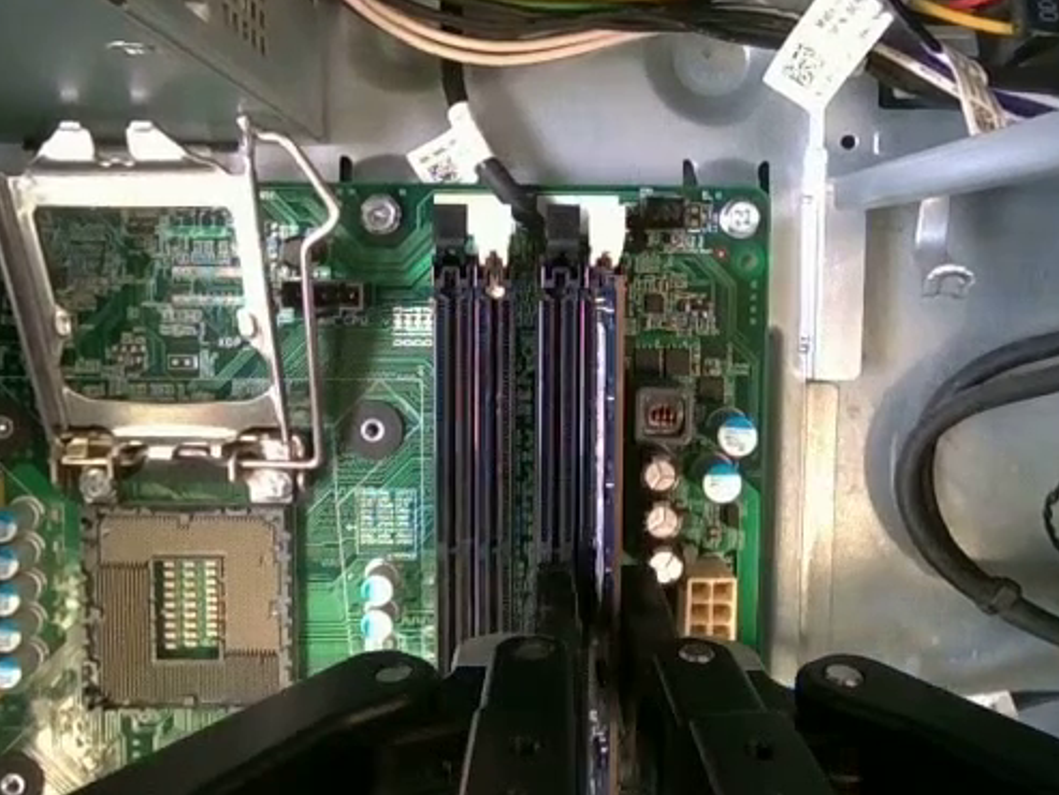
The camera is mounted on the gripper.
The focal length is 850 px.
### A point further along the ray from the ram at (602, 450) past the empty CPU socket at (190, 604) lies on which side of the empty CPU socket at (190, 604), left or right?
left

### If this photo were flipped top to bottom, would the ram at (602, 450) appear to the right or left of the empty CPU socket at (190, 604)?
right

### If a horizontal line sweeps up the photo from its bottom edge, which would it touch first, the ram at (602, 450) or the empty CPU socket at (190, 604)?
the empty CPU socket

